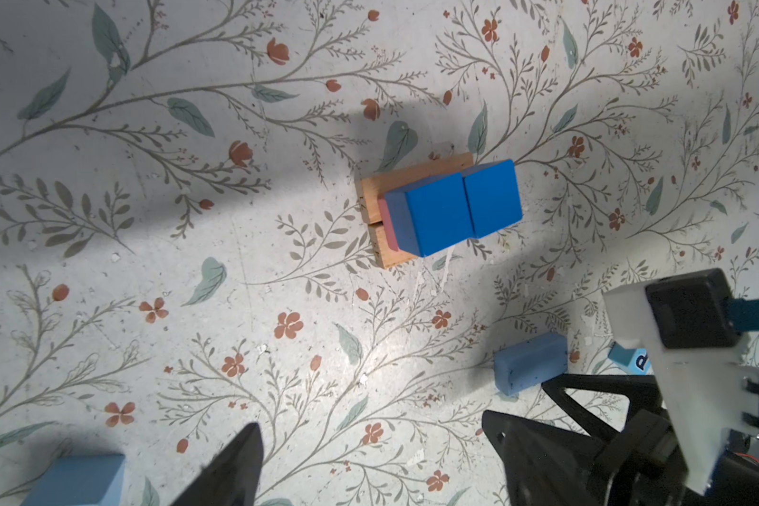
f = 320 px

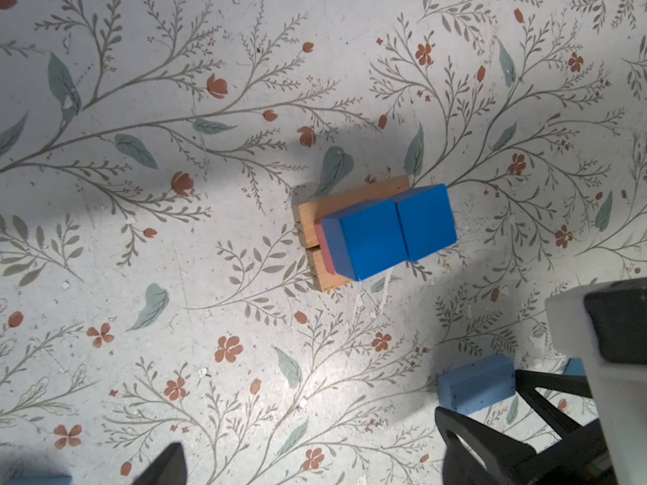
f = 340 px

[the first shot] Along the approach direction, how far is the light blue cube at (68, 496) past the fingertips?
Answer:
25 mm in the pointing direction.
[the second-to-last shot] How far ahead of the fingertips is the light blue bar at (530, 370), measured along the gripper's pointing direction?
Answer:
121 mm forward.
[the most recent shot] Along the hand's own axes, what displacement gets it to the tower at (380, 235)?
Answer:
You'd move 34 mm right, 26 mm up and 92 mm forward.
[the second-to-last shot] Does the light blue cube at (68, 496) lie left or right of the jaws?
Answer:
Looks like left.
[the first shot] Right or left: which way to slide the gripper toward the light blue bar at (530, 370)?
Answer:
Right, judging by the image.
